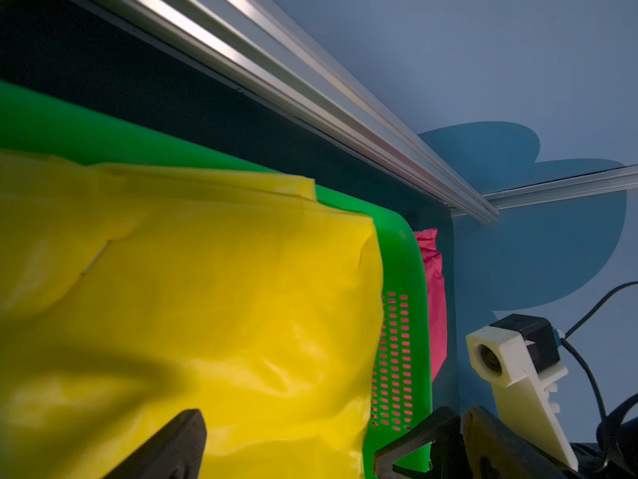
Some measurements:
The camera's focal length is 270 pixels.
For this image, determine the depth of the surface at column 249, row 381. Use centimeters. Number only.
=> 13.2
For this image, determine the depth of the surface at column 359, row 77. Use centimeters. Number only.
=> 25.3
For this image, determine the depth of the yellow raincoat @ column 206, row 289. Use centimeters. Number only.
=> 12.0
For this image, determine the depth of the surface at column 88, row 135. Use centimeters. Number only.
=> 9.4
For this image, determine the depth of the surface at column 216, row 217. Use centimeters. Number only.
=> 12.0
For this image, determine the depth of the surface at column 152, row 99. Use centimeters. Number only.
=> 18.2
Quick one: the surface at column 202, row 248 or the surface at column 555, row 449, which is farther out from the camera?
=> surface at column 555, row 449
In the actual world, the surface at column 555, row 449 is how far from the yellow raincoat @ column 206, row 289, in centimeters? Number only.
=> 21.9
